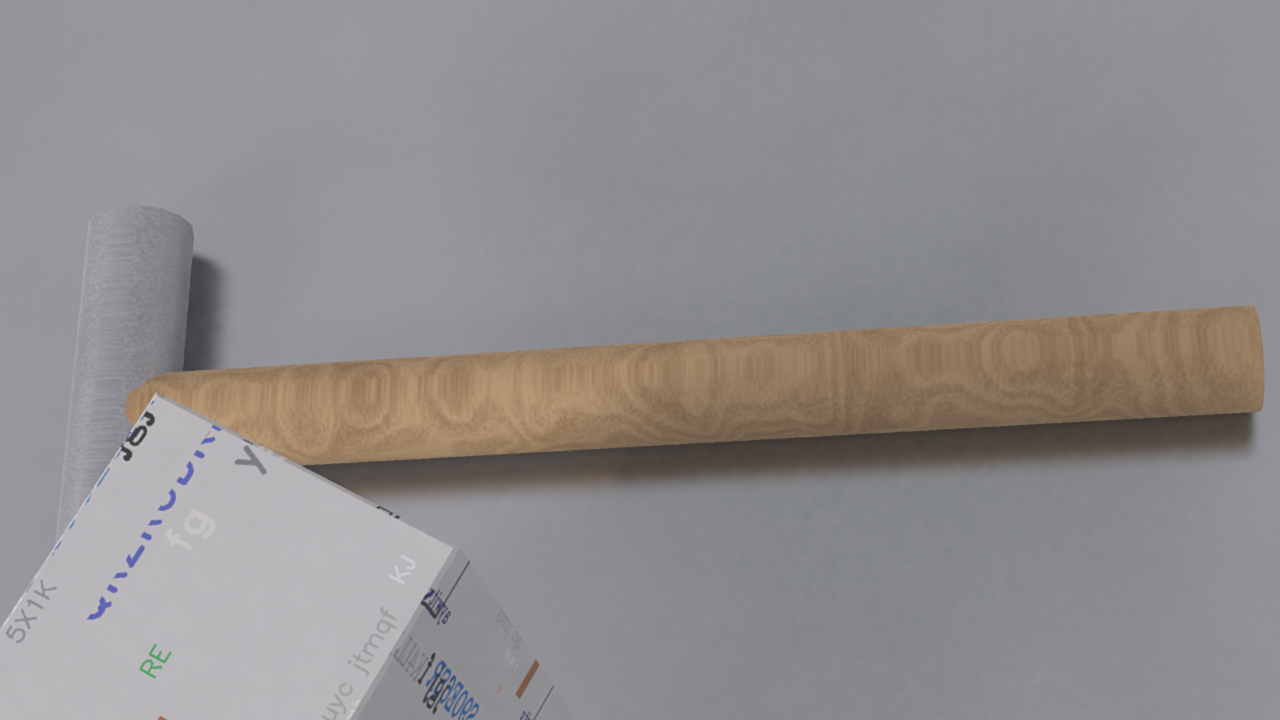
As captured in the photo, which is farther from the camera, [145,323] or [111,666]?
[145,323]

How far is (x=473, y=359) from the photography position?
56.7 cm

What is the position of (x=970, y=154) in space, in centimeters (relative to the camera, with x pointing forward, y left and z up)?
(59.5, -8.4, 5.2)

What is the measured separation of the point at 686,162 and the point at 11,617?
248mm

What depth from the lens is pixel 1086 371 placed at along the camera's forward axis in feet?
1.78

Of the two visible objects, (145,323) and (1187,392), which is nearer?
(1187,392)

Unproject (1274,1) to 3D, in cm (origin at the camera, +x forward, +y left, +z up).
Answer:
(59.9, -16.2, 9.2)

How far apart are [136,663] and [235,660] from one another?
18 mm

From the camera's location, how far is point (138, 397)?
57.4 cm

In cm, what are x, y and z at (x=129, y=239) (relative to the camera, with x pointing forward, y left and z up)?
(59.1, 12.9, 3.0)

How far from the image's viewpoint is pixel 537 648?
56.0 cm

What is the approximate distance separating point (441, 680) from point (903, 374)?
0.17 meters

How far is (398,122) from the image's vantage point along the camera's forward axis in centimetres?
62.4

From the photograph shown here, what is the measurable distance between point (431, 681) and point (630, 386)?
14.8 centimetres

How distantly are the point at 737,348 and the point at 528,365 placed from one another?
1.98 inches

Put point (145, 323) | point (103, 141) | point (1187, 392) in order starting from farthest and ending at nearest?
point (103, 141) → point (145, 323) → point (1187, 392)

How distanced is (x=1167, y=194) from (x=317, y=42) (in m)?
0.23

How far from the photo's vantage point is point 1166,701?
532mm

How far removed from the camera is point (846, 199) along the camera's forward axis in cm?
59.5

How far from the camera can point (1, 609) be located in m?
0.58

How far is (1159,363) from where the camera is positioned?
21.22 inches

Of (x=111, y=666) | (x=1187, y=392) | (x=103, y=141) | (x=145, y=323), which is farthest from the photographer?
(x=103, y=141)

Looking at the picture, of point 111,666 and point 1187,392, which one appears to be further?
point 1187,392
